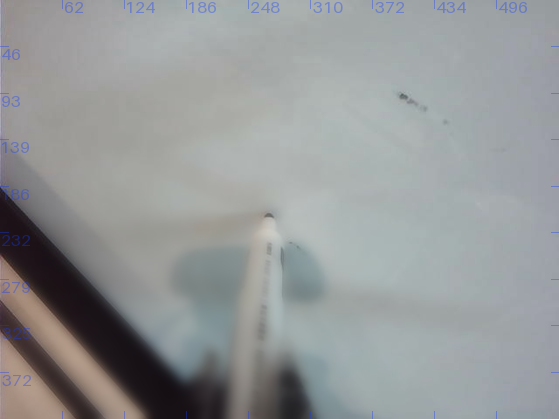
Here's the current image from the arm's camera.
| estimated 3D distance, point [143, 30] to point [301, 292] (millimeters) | 152 |
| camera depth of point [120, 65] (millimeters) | 209 |
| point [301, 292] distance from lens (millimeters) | 196 |
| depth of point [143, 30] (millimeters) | 199 |
